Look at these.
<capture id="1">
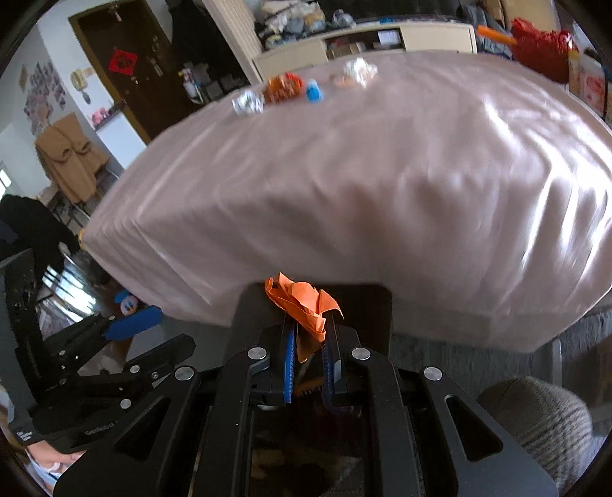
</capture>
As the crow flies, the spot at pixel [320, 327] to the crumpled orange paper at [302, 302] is 15 millimetres.
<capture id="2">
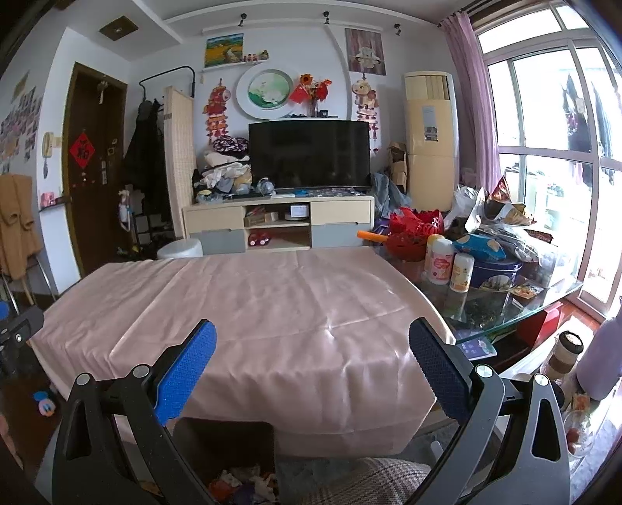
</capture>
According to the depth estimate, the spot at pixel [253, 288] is 539 millimetres from the camera.
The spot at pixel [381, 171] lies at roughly 2162 millimetres from the camera.
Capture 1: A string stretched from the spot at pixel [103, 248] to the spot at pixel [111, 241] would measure 80 millimetres.
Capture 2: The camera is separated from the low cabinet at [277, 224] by 1790 millimetres.
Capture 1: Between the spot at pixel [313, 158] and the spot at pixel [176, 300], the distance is 382 millimetres.
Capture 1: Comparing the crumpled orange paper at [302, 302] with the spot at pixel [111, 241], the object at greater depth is the spot at pixel [111, 241].
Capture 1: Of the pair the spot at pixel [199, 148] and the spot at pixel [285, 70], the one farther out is the spot at pixel [285, 70].
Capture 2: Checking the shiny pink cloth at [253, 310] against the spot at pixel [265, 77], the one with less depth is the shiny pink cloth at [253, 310].
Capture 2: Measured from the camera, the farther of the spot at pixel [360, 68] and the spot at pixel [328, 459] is the spot at pixel [360, 68].
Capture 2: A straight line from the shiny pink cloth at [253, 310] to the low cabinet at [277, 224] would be 1389 millimetres long.
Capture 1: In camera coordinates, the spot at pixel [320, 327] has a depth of 95 millimetres.
